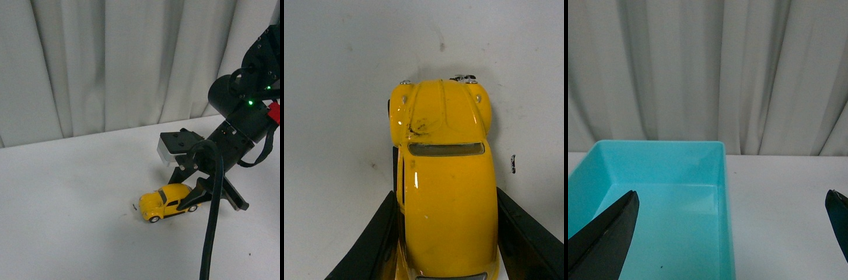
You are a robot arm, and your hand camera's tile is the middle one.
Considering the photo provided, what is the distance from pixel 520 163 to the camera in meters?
0.122

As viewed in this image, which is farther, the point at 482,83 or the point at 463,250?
the point at 482,83

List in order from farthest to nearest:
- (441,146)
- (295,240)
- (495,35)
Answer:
(495,35) → (295,240) → (441,146)

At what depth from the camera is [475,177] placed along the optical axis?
3.27 inches

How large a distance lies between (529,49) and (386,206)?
0.115 m

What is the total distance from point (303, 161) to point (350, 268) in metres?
0.072

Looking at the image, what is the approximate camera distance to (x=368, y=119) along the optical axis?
0.119 meters

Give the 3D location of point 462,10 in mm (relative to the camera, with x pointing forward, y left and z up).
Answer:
(133, -22, 73)

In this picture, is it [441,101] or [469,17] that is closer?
[441,101]

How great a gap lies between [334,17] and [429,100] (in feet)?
0.271

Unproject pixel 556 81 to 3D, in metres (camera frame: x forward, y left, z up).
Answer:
(0.129, -0.073, 0.032)

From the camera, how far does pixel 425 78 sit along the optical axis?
0.125 meters

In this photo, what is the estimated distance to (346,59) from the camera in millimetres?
124

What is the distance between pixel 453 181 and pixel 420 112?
1.17 inches

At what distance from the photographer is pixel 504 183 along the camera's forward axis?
12.0 centimetres

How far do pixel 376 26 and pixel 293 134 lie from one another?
7.4 cm

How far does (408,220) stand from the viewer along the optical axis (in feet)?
0.262

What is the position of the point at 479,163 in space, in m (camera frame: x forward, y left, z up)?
(0.085, -0.020, -0.008)

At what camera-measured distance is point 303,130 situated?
11.7 centimetres

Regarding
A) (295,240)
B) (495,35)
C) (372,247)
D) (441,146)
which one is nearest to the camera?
(372,247)

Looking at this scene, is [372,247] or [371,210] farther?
[371,210]

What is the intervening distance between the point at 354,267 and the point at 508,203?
5.8 cm

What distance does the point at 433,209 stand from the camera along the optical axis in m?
0.079
